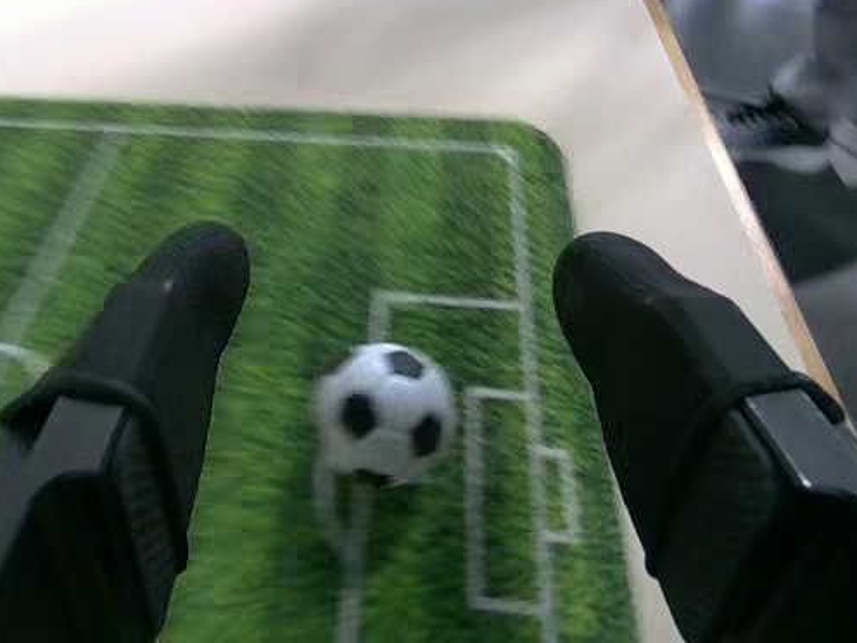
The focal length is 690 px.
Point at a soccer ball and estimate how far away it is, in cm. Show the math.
Pixel: (384, 408)
Endpoints: (385, 344), (385, 484)
Span in pixels = 484 − 344 = 140 px
True span ≈ 2.3 cm
Depth = focal length × true span ÷ span in pixels = 690 × 2.3 ÷ 140 = 11.3 cm
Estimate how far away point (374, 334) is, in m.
0.143
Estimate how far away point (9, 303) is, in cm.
15.8
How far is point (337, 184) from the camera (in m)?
0.176
